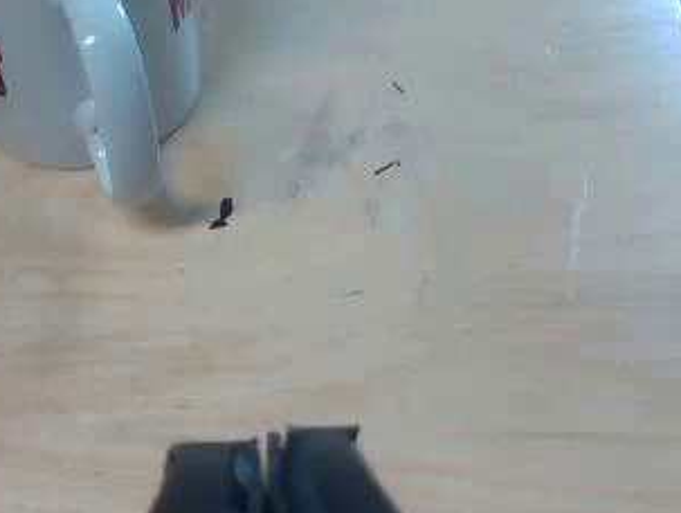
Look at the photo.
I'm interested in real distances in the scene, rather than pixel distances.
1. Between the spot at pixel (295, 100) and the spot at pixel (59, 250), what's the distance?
9.8 cm
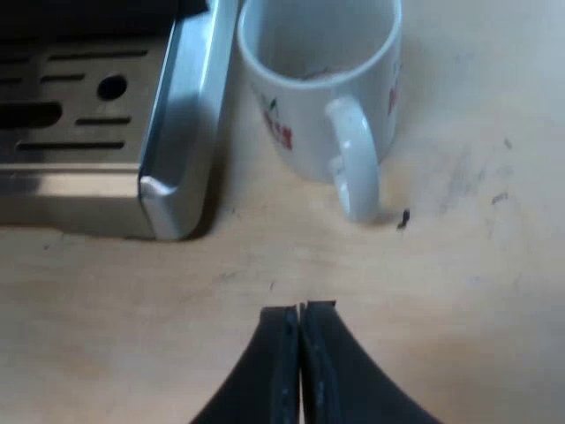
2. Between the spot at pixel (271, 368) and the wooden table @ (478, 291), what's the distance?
23.8 cm
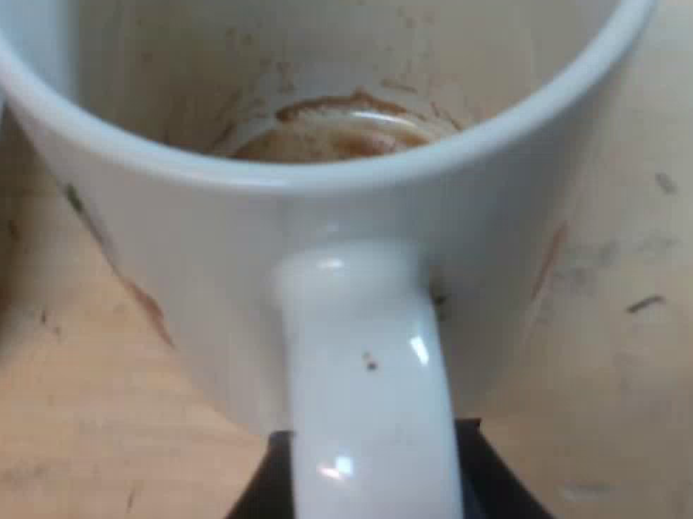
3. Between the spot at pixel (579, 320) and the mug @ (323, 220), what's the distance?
15.8 cm
